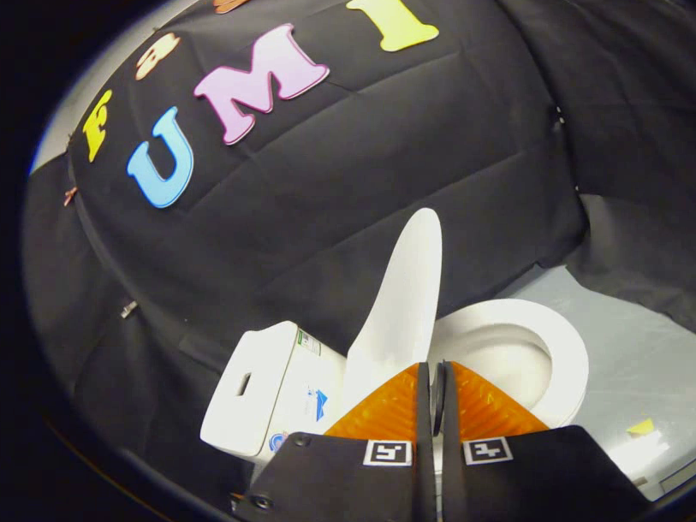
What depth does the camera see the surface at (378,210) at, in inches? Approximately 28.9 in.
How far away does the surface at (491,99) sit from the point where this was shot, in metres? Approximately 0.539 m.
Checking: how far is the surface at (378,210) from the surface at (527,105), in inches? Approximately 21.3 in.
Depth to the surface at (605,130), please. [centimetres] Approximately 41.7 cm.
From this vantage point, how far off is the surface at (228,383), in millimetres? Approximately 491 mm.
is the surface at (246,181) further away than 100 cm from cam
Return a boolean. False
